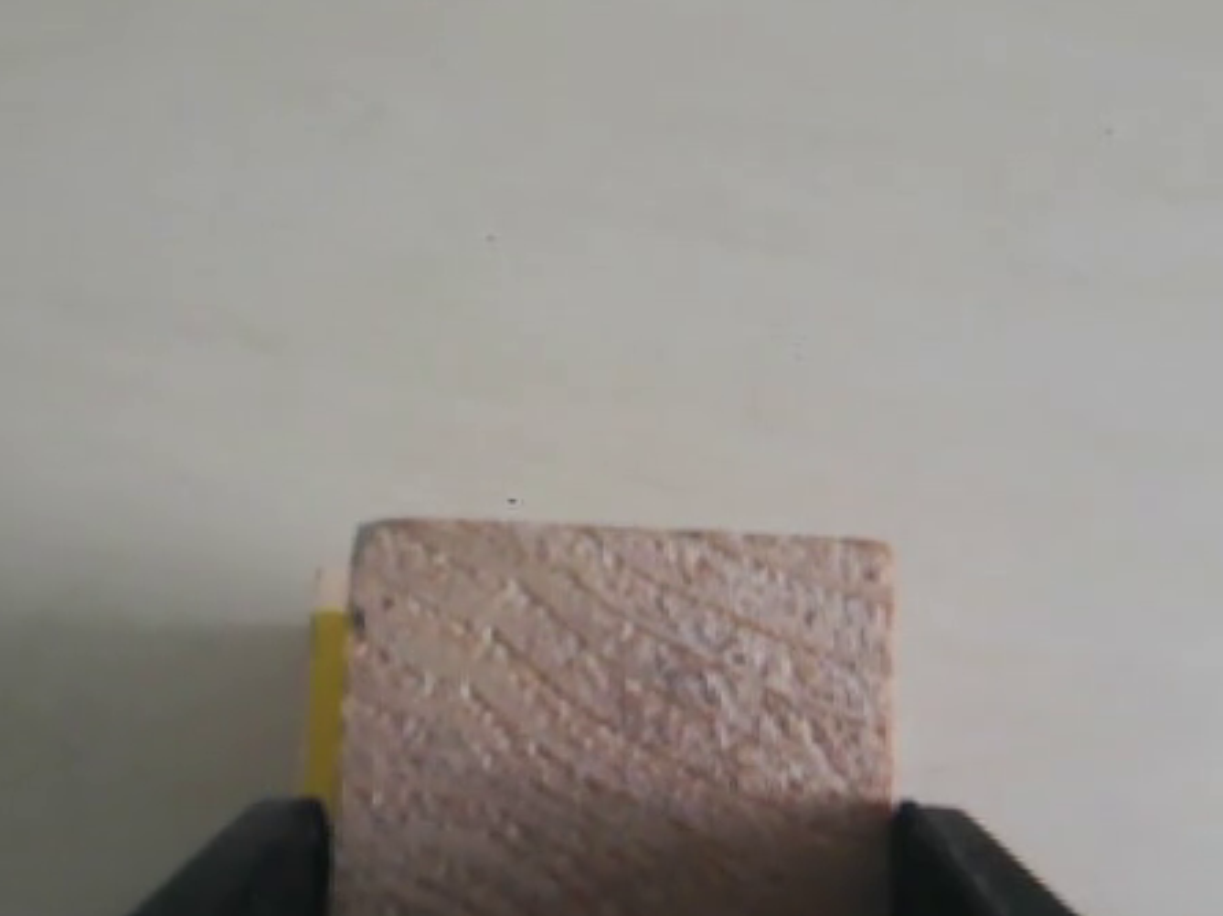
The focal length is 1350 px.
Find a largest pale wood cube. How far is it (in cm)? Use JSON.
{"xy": [607, 878], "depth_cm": 10.0}
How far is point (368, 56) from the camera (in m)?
0.328
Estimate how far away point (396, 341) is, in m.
0.317
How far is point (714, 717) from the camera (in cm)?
11.3
